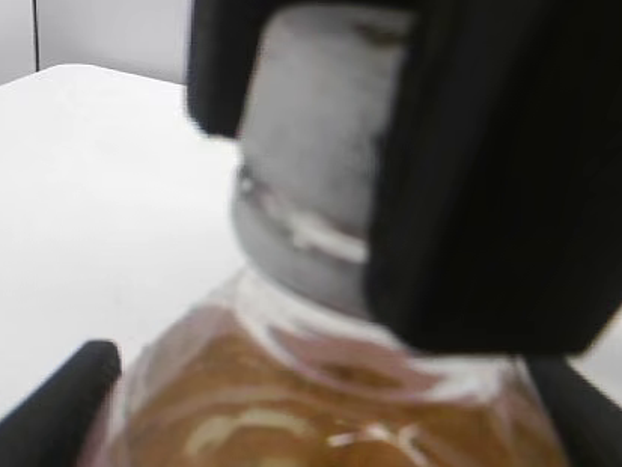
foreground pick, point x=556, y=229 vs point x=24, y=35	point x=556, y=229
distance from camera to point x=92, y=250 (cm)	41.6
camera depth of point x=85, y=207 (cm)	46.0
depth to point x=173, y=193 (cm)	49.0
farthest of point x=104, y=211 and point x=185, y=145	point x=185, y=145
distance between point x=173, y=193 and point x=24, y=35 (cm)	34.5
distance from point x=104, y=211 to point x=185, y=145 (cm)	12.2
